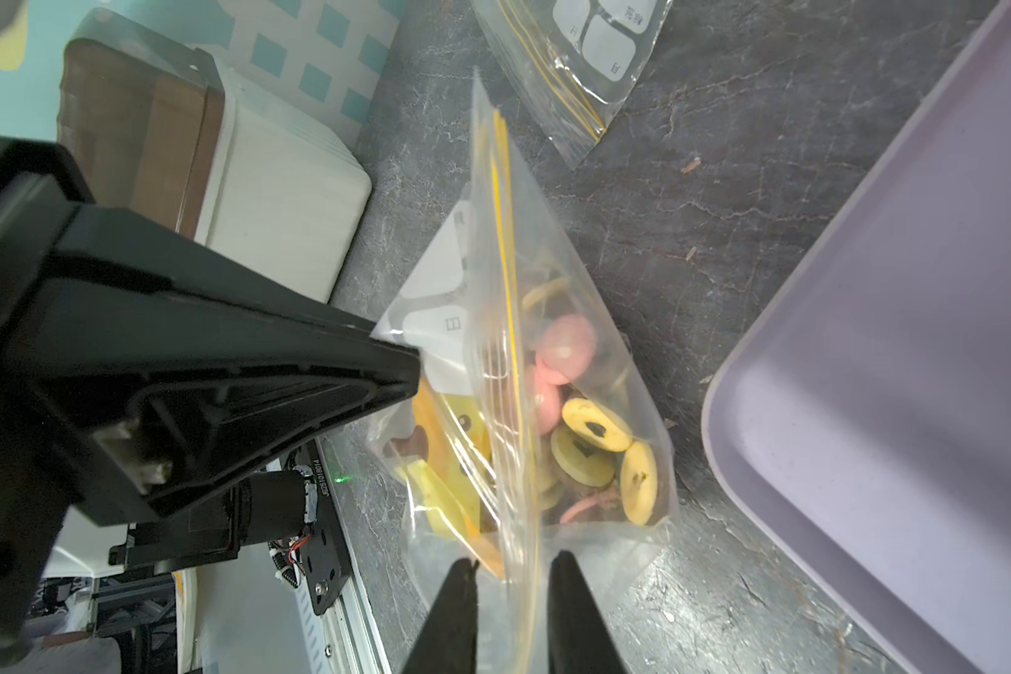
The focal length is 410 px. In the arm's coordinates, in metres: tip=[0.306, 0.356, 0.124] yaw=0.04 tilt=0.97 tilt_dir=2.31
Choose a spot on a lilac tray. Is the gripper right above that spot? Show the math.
Lilac tray: pixel (903, 422)
Going straight down, the gripper lands at: (690, 530)
Gap right in the image: about 0.072 m
Gap up in the image: about 0.039 m
Image right, in the arm's axes = (cos(yaw), sin(yaw)) = (cos(0.04), sin(0.04)) = (0.999, 0.040)
Image up, in the arm's axes = (-sin(yaw), cos(yaw)) = (-0.040, 0.999)
Move = gap right * image right + gap up * image up = 0.072 * (0.999, 0.040) + 0.039 * (-0.040, 0.999) = (0.070, 0.042) m
Goal = tip + move = (0.306, 0.356) + (0.070, 0.042) = (0.376, 0.398) m
Length of the move = sqrt(0.070^2 + 0.042^2) = 0.082 m
Lined up (within 0.02 m)? 0.082 >= 0.02, so no
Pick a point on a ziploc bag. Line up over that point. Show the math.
Ziploc bag: pixel (572, 49)
Going straight down, the gripper lands at: (690, 530)
Gap right in the image: about -0.031 m
Gap up in the image: about 0.228 m
Image right, in the arm's axes = (cos(yaw), sin(yaw)) = (cos(0.04), sin(0.04)) = (0.999, 0.040)
Image up, in the arm's axes = (-sin(yaw), cos(yaw)) = (-0.040, 0.999)
Move = gap right * image right + gap up * image up = -0.031 * (0.999, 0.040) + 0.228 * (-0.040, 0.999) = (-0.040, 0.227) m
Goal = tip + move = (0.306, 0.356) + (-0.040, 0.227) = (0.266, 0.583) m
Length of the move = sqrt((-0.040)^2 + 0.227^2) = 0.230 m
Lined up already (within 0.02 m)? 0.230 >= 0.02, so no
